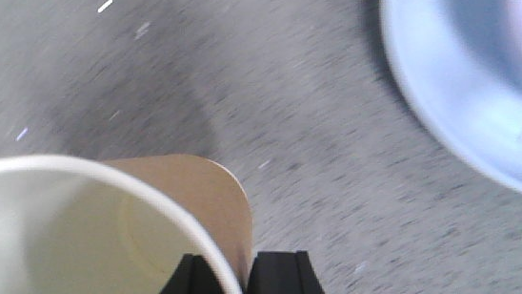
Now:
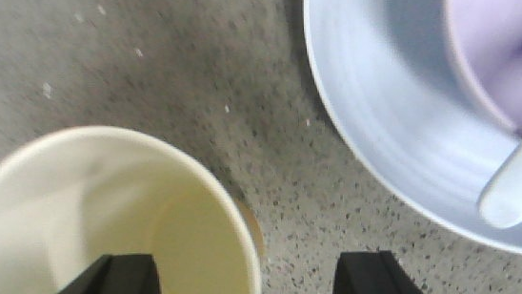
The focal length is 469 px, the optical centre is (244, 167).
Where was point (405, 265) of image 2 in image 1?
[439, 210]
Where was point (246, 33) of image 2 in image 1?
[325, 3]
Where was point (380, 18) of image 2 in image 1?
[443, 2]
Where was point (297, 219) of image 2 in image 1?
[351, 162]
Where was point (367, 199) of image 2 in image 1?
[413, 152]
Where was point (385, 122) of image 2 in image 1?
[439, 86]
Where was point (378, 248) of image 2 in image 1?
[418, 194]
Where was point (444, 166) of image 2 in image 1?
[484, 127]
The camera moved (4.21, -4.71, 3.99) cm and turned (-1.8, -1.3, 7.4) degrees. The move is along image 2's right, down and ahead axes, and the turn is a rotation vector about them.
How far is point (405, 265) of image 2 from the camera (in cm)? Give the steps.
Same point in image 1: (439, 210)
Lens distortion: small
With the camera's turn undone = (439, 210) rotated by (1.8, 1.3, -7.4) degrees = (454, 169)
Parallax in y = 169 - 265 = -96 px
Pixels from centre = 169 - 167 = 2 px
Depth = (focal length · move down - pixels from centre · move ahead) / parallax = (469 · (-4.71) - 2 · 3.99) / (-96) = (-2208.99 - 7.98) / (-96) = -2216.97 / (-96) = 23.1 cm
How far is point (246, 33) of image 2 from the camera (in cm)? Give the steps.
Same point in image 1: (325, 3)
Lens distortion: small
With the camera's turn undone = (325, 3) rotated by (1.8, 1.3, -7.4) degrees = (314, -24)
Parallax in x = 314 - 246 = 68 px
Pixels from centre = 314 - 244 = 70 px
Depth = (focal length · move right - pixels from centre · move ahead) / parallax = (469 · 4.21 - 70 · 3.99) / 68 = (1974.49 - 279.3) / 68 = 1695.19 / 68 = 24.9 cm
